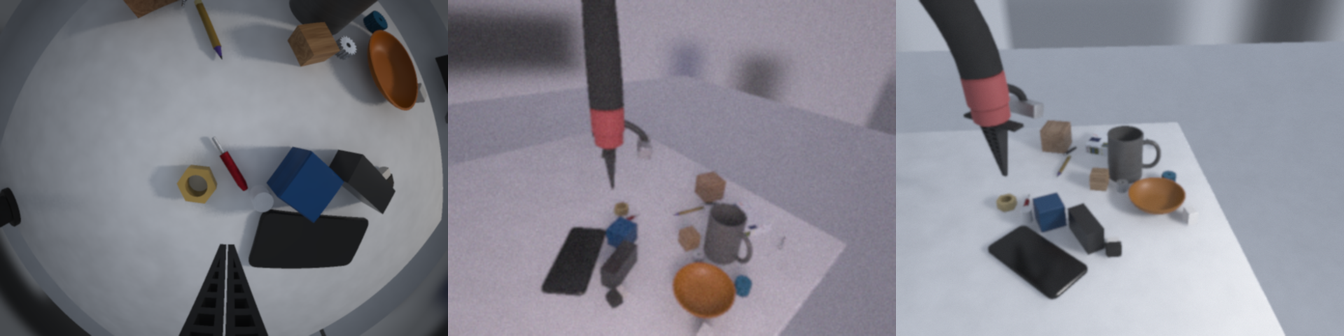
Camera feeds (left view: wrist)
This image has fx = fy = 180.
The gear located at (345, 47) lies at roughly 131 mm from the camera.
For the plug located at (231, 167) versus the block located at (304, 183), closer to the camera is the block.
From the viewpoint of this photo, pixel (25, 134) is 170 mm away.
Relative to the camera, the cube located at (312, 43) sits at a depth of 120 mm.
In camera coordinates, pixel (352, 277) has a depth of 208 mm.
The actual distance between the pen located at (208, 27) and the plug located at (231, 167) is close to 142 mm.
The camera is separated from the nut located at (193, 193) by 171 mm.
